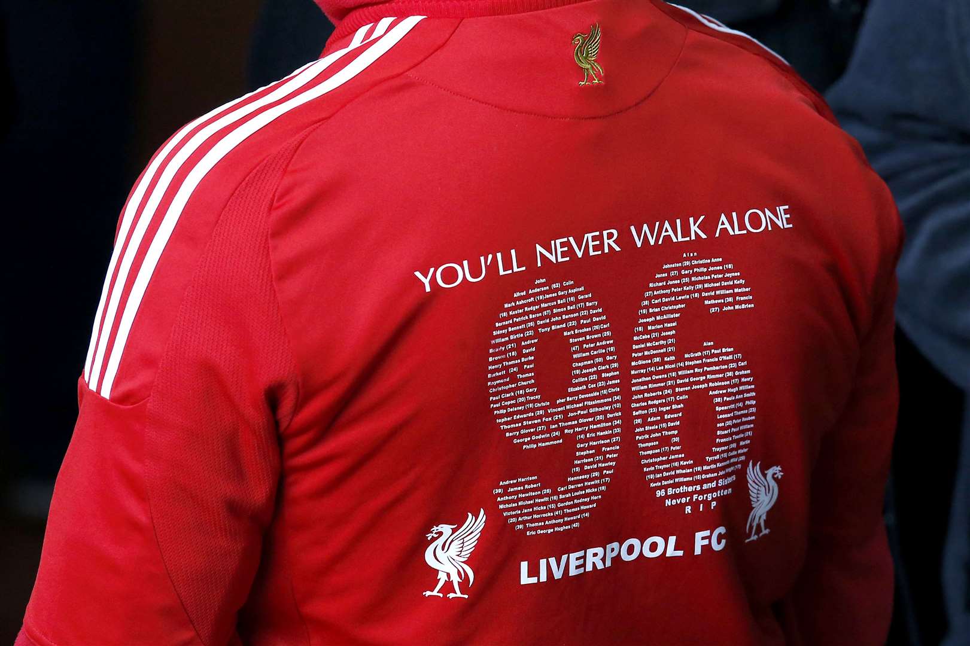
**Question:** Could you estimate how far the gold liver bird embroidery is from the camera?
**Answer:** Close to 108.2 cm.

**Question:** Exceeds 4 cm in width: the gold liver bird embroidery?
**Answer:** nope

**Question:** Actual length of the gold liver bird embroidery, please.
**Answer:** It's 3.8 cm long.

